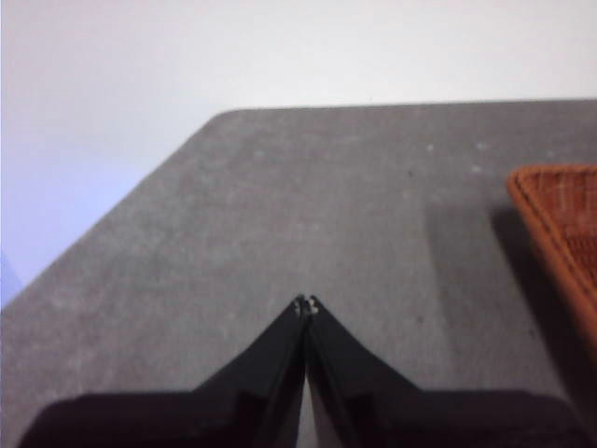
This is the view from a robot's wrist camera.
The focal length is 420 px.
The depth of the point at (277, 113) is 76.6 centimetres.
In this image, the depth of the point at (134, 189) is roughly 53.8 centimetres.
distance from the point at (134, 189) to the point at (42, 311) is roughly 21.6 centimetres
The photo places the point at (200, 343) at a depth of 31.1 centimetres.
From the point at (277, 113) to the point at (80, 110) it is 36.7 centimetres.
